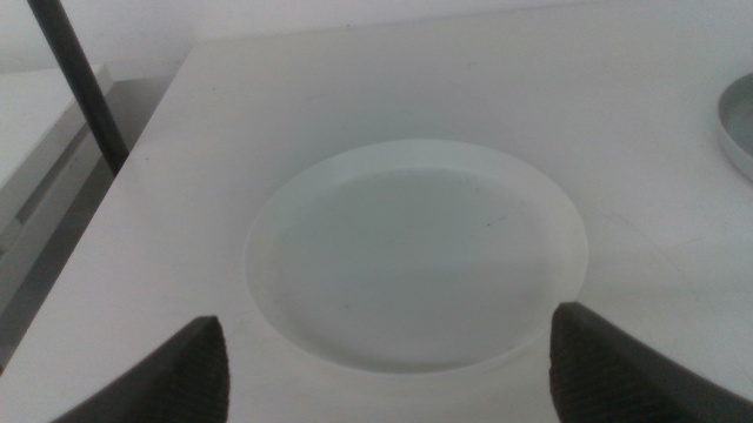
Q: Estimate how far the stacked bowls at pixel (739, 116) sits to the left or right of the gripper tips. Answer in a sentence.
A: Lining my fingers up with the stacked bowls at pixel (739, 116) takes a sideways move of 259 millimetres to the right.
Q: need to line the fingers up with the white bowl at pixel (418, 254), which way, left or right? Answer in a sentence.
A: The lateral correction needed for the white bowl at pixel (418, 254) is to the right.
Q: In the picture from the camera on the wrist, what's the up/down difference between the dark post at pixel (79, 81) and the gripper's direction line? Answer in a sentence.
A: The vertical component of the dark post at pixel (79, 81)'s offset from the gripper axis, in the wrist image, is 22 millimetres up.
Q: What side-to-side motion aligns the claw with the dark post at pixel (79, 81)? Answer in a sentence.
A: Relative to the jaws, the side-to-side position of the dark post at pixel (79, 81) is 218 millimetres to the left.
